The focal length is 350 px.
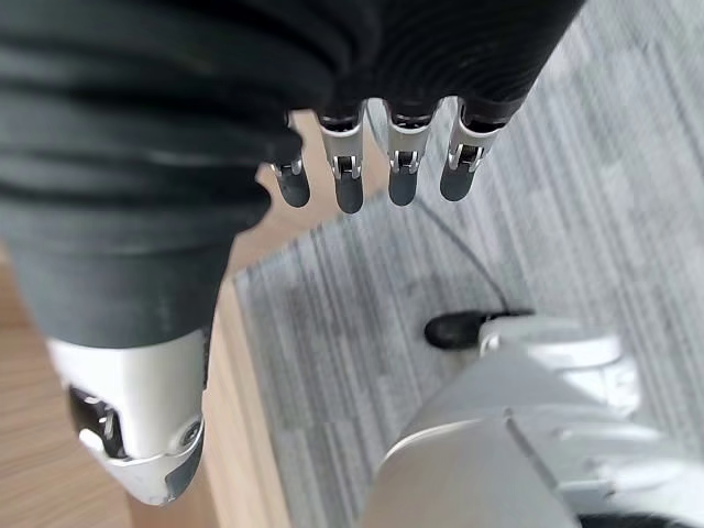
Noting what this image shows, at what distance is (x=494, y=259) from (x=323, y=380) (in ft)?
1.293

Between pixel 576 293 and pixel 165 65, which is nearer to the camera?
pixel 165 65

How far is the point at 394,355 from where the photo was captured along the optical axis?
65.4cm

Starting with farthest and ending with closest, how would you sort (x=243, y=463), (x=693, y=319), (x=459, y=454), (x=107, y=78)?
(x=243, y=463) → (x=693, y=319) → (x=459, y=454) → (x=107, y=78)

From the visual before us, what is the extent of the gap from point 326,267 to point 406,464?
57.2 cm

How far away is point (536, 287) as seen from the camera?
577mm

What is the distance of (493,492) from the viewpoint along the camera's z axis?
109 millimetres

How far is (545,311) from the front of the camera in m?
0.572

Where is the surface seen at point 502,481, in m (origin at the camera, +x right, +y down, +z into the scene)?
(0.054, 0.065, 0.113)

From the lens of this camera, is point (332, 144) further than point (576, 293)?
No

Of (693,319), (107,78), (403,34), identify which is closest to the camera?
(107,78)

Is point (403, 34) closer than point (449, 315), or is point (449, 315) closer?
point (403, 34)

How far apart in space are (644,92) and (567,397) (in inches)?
24.52

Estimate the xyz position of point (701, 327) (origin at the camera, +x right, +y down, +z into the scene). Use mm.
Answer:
(542, 70, 506)

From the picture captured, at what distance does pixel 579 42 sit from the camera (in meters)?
0.569

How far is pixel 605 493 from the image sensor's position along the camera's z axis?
0.357ft

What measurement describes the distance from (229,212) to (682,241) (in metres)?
0.709

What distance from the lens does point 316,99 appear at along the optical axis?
6.4cm

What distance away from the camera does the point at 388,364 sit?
0.657m

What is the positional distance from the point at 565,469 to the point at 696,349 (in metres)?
0.602

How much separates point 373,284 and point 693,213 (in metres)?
0.499

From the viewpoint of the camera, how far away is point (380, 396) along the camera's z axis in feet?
2.166

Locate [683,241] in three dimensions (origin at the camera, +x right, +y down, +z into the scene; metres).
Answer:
(0.523, -0.057, 0.515)
